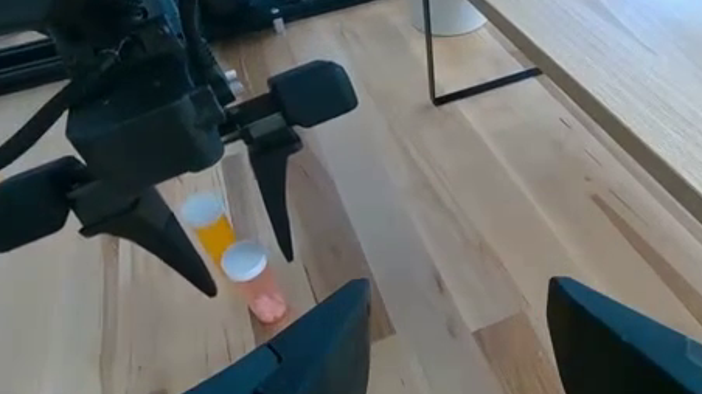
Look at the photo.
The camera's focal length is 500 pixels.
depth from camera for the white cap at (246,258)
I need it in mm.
Estimated at 295 mm.
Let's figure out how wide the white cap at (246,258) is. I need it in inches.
It's about 1.0 in across.
